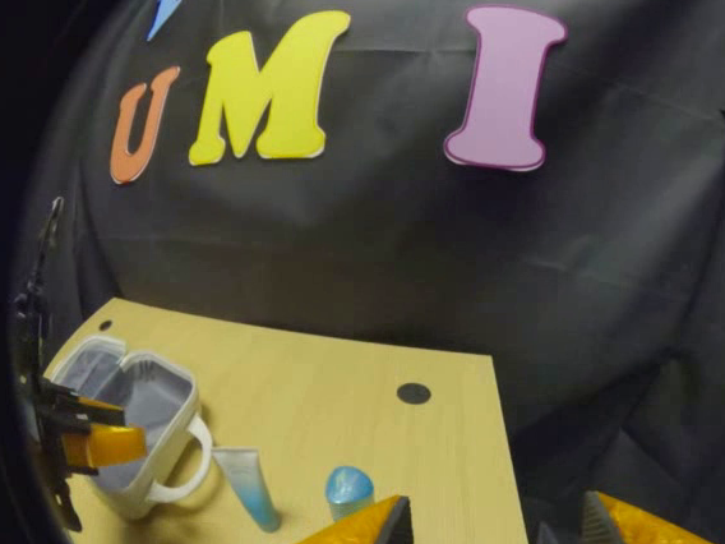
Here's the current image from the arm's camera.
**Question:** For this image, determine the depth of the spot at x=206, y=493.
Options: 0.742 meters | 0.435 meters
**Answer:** 0.435 meters

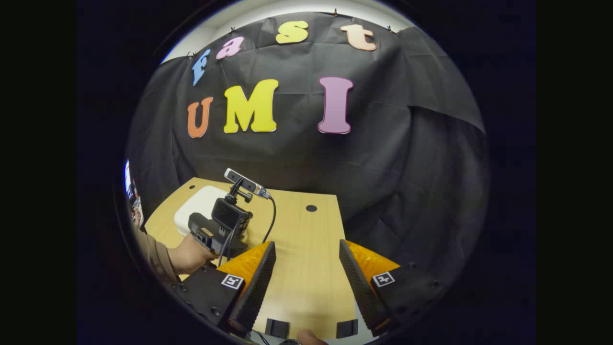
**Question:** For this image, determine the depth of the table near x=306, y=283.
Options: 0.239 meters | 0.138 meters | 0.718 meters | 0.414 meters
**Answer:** 0.414 meters

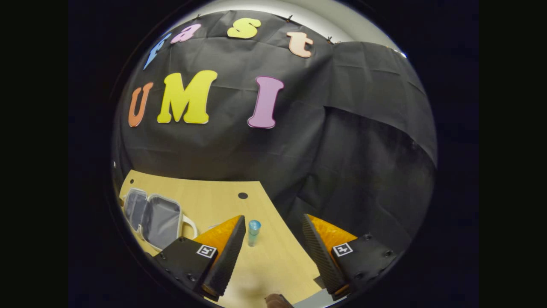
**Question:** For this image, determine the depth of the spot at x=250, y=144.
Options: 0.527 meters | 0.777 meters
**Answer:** 0.777 meters

